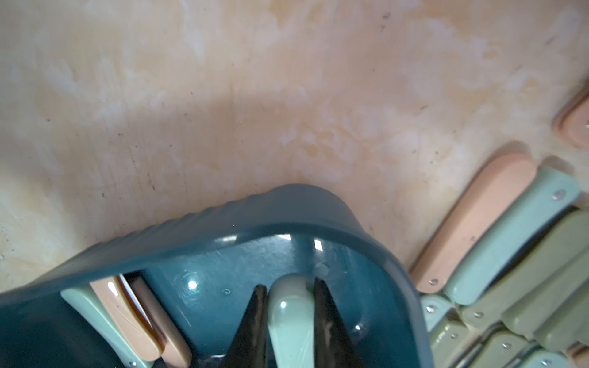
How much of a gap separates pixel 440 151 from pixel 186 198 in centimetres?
16.7

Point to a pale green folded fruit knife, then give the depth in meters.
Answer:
(291, 321), 0.087 meters

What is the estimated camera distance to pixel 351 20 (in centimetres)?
10.5

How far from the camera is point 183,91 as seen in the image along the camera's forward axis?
0.123 m

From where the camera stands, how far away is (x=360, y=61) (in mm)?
111

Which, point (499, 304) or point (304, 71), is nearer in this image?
point (304, 71)

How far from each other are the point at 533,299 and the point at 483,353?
0.057 metres

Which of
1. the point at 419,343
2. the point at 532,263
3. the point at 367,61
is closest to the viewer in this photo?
the point at 419,343

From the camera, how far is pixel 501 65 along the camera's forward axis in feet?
0.348

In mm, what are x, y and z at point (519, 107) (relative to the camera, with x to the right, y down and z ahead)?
(125, -37, 112)

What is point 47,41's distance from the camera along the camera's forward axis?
12.0cm

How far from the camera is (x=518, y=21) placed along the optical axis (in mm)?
100

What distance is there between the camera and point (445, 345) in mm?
163

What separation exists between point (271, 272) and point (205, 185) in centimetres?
7.8

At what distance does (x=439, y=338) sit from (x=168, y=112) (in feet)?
0.816

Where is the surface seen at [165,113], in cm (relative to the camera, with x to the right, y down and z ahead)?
(-7.7, -3.9, 12.8)

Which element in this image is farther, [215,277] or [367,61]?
[215,277]

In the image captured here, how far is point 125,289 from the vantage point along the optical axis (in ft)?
0.511
